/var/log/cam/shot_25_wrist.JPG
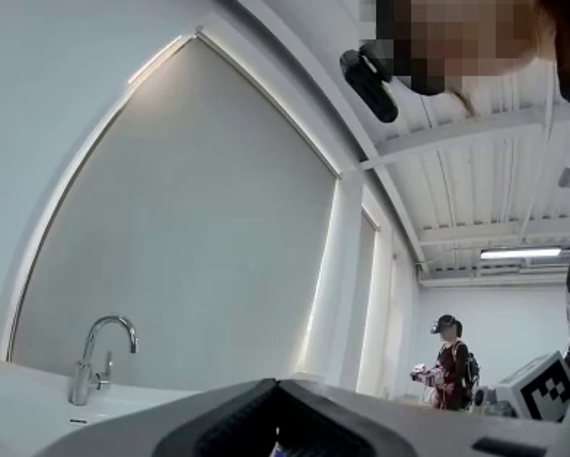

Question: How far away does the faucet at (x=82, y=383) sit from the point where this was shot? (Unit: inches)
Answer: Around 12.8 inches.

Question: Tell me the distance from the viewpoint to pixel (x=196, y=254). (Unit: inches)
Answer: Around 35.8 inches.

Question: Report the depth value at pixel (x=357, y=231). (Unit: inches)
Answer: Around 74.0 inches.

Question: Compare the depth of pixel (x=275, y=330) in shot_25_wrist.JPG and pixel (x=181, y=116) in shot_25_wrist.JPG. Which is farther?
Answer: Pixel (x=275, y=330) in shot_25_wrist.JPG.

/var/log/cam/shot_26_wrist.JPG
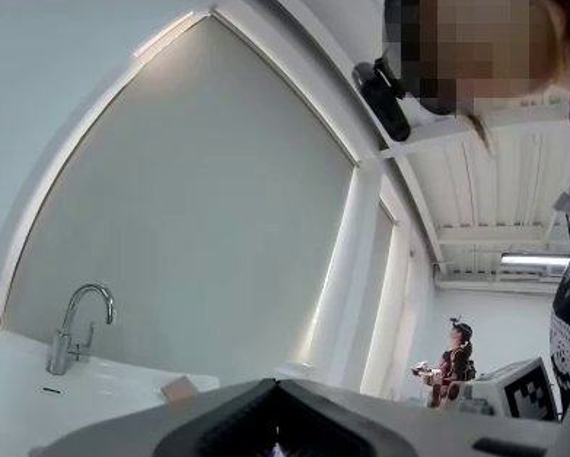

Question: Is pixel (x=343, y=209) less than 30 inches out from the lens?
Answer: No.

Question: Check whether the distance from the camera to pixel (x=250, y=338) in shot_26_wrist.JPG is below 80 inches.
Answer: Yes.

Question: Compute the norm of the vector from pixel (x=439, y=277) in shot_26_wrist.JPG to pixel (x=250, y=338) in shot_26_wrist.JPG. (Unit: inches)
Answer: Around 153.5 inches.

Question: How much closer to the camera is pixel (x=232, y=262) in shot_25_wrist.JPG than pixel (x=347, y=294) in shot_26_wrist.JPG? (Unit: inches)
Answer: 14.6 inches.

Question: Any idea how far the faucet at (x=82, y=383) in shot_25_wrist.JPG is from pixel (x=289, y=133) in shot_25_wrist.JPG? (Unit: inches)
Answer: Around 68.5 inches.

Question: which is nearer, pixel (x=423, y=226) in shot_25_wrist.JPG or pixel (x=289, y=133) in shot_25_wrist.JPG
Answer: Pixel (x=289, y=133) in shot_25_wrist.JPG.

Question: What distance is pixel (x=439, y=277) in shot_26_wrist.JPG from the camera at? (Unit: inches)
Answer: Around 137.6 inches.

